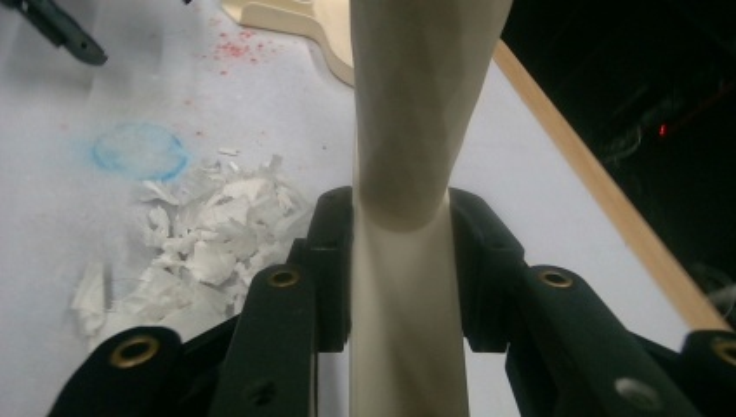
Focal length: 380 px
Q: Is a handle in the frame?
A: yes
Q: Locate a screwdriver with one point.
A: There isn't a screwdriver in this view.
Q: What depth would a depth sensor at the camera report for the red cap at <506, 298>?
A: I can't find the red cap in this picture.
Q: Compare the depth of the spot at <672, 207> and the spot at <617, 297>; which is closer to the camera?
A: the spot at <617, 297>
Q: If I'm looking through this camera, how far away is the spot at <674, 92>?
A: 133.2 cm
